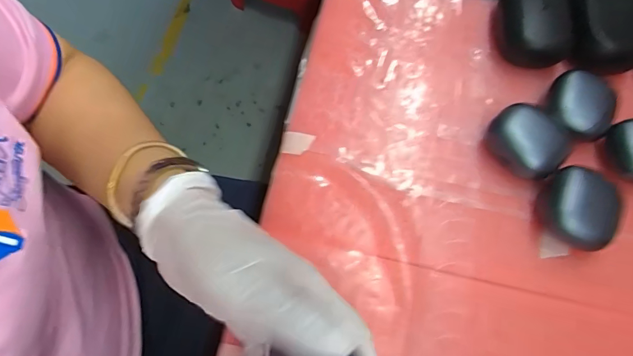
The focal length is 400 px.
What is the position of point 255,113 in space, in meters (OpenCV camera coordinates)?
(-0.177, -0.186, 1.157)

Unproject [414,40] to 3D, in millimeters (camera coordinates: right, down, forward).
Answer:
(88, -123, 357)

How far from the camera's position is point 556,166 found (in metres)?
0.287

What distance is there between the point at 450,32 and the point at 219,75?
975 millimetres

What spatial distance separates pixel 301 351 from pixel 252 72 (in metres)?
1.111

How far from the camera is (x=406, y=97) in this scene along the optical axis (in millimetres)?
332

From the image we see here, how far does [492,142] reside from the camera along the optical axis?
306 mm

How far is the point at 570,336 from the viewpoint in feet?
0.875

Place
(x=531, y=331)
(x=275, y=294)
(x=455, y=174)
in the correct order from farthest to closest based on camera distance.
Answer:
(x=455, y=174)
(x=531, y=331)
(x=275, y=294)

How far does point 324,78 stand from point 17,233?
0.783ft

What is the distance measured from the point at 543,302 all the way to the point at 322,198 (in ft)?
0.554

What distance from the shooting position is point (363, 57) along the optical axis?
1.141ft

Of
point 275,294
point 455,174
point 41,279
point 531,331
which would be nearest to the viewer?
point 275,294

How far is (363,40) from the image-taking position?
1.169ft

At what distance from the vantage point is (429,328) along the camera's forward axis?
10.47 inches

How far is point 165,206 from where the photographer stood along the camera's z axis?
21.2 cm

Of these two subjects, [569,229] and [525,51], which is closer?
[569,229]

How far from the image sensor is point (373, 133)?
32.0 centimetres

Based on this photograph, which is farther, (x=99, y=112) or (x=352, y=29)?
(x=352, y=29)

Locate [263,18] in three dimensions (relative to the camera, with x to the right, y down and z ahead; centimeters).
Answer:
(-17.0, -50.9, 127.5)

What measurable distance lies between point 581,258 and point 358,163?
17.3 cm

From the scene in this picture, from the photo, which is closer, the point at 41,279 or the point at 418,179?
the point at 41,279

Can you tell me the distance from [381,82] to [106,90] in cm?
21.4
